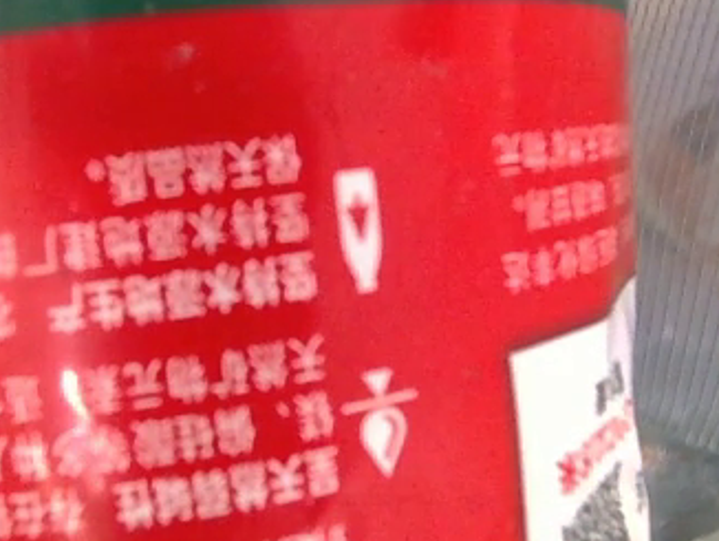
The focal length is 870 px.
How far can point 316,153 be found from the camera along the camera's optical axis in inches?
1.92

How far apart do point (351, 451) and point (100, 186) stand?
21mm

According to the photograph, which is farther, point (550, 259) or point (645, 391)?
point (645, 391)

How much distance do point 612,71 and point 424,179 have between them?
0.021 meters

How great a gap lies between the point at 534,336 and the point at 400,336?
0.010 metres

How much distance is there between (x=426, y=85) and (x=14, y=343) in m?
0.028

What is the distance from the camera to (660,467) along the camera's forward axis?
1.004 feet

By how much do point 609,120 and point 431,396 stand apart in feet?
0.082

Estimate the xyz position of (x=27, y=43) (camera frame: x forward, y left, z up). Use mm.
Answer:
(45, 18, 12)

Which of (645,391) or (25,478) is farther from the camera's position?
(645,391)

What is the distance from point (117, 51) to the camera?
4.6cm

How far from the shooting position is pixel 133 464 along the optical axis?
0.047 m

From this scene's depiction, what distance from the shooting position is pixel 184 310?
4.7 cm

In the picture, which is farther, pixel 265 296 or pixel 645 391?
pixel 645 391

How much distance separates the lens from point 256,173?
0.048 metres

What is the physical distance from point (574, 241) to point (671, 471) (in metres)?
0.273

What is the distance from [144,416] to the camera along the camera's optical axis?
4.7 cm

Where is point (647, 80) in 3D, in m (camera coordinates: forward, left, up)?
(0.211, -0.067, 0.045)

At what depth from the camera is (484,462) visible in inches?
2.14

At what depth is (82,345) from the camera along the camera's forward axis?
4.6 cm

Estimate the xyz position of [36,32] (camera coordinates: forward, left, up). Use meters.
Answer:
(0.045, 0.017, 0.013)
